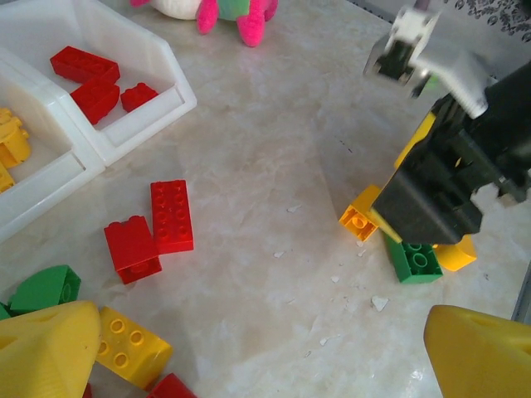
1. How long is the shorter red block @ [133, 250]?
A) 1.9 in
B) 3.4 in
A) 1.9 in
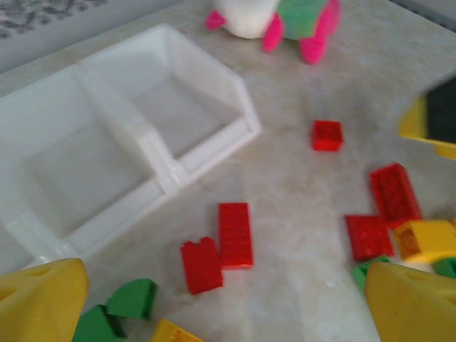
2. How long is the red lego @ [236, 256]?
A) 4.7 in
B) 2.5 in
B) 2.5 in
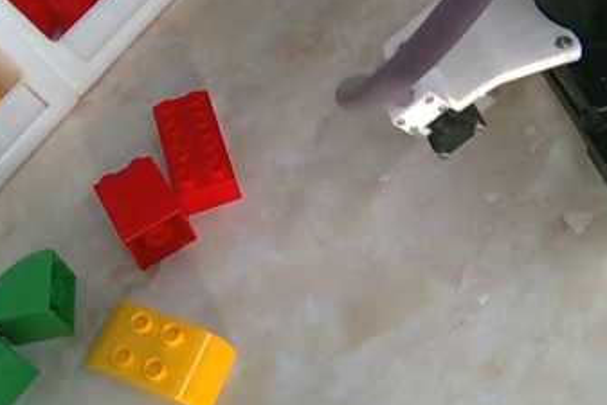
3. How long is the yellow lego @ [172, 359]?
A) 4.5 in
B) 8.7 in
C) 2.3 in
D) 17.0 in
C) 2.3 in
